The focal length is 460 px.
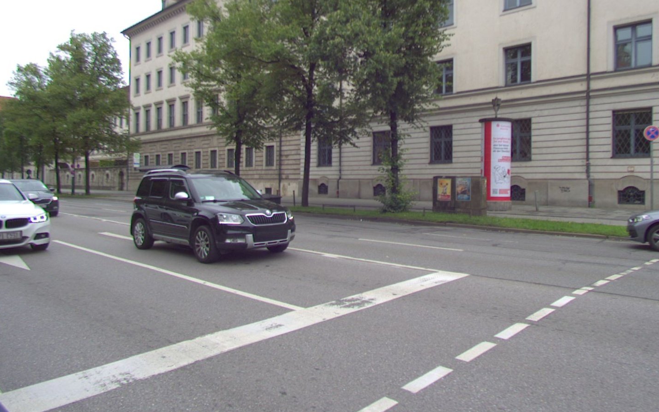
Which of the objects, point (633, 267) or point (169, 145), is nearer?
point (633, 267)

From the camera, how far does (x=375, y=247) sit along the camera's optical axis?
35.0 ft

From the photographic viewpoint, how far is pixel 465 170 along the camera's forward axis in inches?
1056

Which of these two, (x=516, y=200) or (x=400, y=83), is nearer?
(x=400, y=83)

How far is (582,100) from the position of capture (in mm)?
22077

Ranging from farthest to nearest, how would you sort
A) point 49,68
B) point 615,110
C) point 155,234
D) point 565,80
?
1. point 49,68
2. point 565,80
3. point 615,110
4. point 155,234

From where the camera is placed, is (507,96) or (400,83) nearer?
(400,83)

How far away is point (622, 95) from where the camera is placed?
68.5ft

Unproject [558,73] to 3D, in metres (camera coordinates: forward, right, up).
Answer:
(22.86, 11.83, 6.61)

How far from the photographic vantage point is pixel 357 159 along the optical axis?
32855 mm

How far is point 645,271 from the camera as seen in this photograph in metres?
7.41

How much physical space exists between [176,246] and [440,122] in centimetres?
2205

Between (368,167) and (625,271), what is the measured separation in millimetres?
24864

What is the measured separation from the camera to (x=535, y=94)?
23.7 meters

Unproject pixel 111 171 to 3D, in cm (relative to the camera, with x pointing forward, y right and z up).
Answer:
(6555, -3005, 467)

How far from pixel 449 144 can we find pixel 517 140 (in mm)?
9189

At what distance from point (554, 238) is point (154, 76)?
52659 millimetres

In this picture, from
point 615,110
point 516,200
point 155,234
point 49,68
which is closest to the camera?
point 155,234

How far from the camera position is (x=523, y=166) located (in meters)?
24.3

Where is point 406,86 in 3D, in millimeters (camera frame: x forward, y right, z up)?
(17573, 3009, 4525)

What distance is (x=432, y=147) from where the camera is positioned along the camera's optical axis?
2867 centimetres

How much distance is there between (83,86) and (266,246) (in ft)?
132

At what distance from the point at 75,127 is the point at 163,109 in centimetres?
1367
